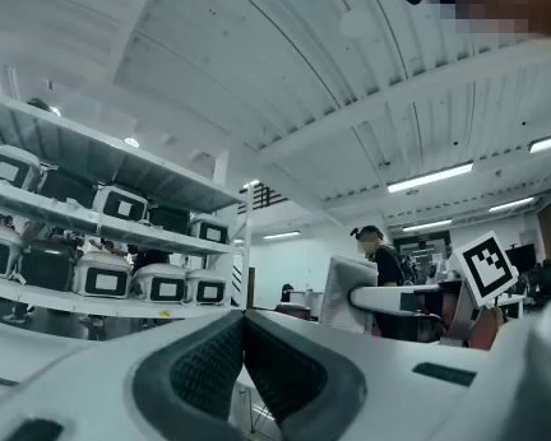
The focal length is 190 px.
1. i need the depth for pixel (323, 124)
About 203 cm from the camera.
2. Camera-to-pixel (153, 47) range?
Maybe 108 cm.
3. Which one is deeper in the image, pixel (64, 209) or pixel (204, 182)?
Pixel (204, 182), it's more distant.
4. Tell me how far into the scene pixel (329, 284) sits, measured from the camera.
Looks like 25 cm.
